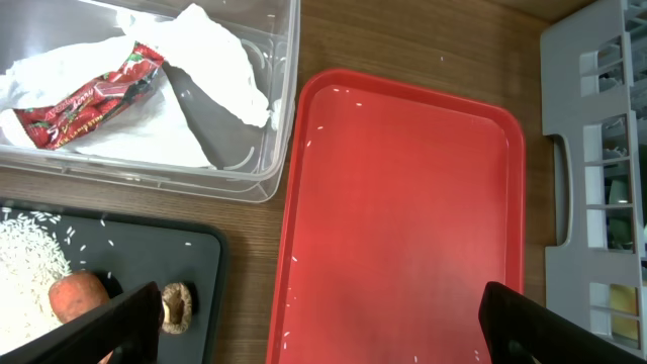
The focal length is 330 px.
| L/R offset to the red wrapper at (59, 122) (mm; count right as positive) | -226 |
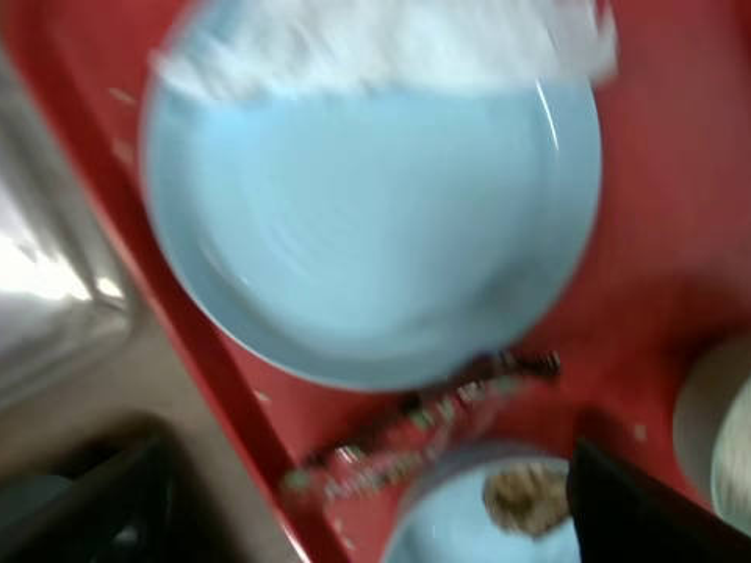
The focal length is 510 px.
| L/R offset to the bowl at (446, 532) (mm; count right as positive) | 37 |
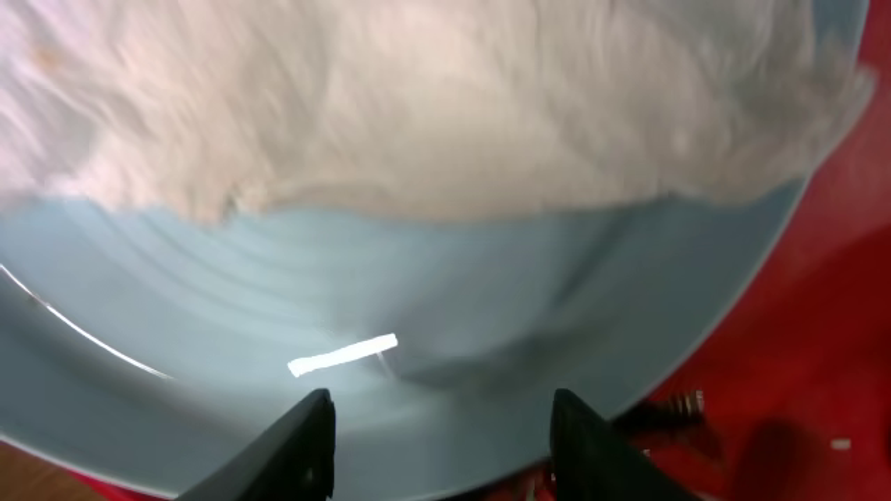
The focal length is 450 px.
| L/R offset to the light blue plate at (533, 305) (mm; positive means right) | 22 |
